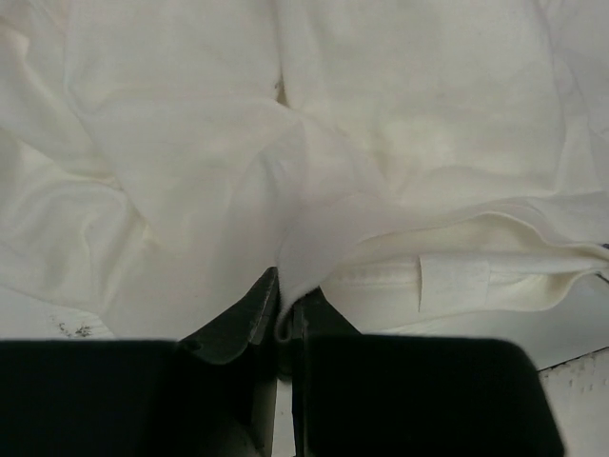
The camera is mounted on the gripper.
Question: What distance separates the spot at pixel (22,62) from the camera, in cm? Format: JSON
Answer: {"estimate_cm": 18.0}

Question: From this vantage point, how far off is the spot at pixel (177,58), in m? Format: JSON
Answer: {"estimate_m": 0.193}

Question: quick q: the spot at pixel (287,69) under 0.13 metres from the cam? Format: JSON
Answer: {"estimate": false}

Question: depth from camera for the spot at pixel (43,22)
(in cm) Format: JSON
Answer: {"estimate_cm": 17.6}

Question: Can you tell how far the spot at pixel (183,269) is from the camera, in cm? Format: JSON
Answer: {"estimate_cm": 22.2}

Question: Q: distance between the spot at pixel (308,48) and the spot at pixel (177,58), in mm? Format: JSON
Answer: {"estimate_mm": 71}

